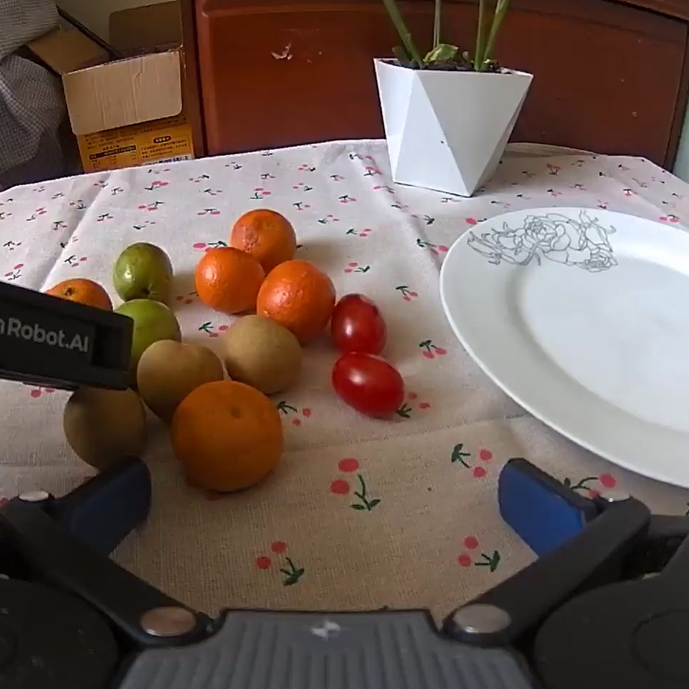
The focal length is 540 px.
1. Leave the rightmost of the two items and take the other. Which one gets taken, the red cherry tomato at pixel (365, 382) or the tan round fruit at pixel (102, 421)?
The tan round fruit
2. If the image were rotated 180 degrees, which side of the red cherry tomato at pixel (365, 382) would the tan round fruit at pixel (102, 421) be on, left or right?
Right
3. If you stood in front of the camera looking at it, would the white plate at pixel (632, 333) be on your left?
Yes
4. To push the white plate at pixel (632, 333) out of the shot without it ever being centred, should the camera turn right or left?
Left
